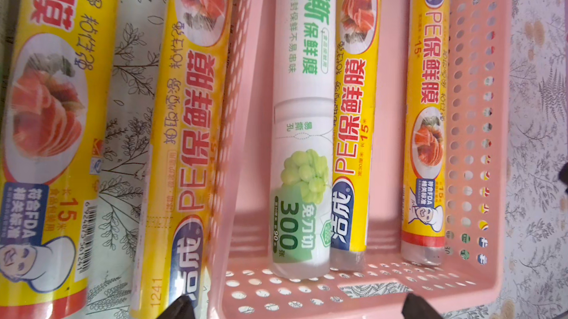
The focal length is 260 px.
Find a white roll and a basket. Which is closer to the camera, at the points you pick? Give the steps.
White roll: pixel (302, 116), depth: about 18.4 cm
Basket: pixel (473, 74), depth: about 27.0 cm
Depths: 18.4 < 27.0
Closer: white roll
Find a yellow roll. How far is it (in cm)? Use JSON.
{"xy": [356, 94], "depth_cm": 21.6}
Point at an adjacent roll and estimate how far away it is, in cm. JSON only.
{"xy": [185, 116], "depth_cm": 15.8}
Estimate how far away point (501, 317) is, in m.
0.384
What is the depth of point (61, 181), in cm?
12.9
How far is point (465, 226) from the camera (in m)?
0.261
